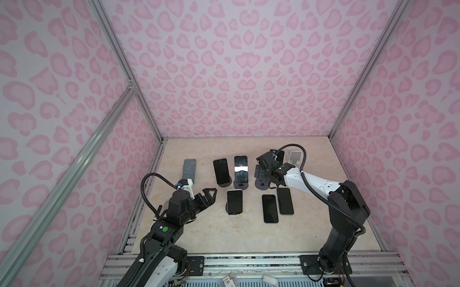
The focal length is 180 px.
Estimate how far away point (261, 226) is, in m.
0.855
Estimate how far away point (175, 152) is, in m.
1.159
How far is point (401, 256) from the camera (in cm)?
76.9
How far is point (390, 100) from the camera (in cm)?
80.5
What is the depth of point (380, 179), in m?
0.873
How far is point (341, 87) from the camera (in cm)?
98.9
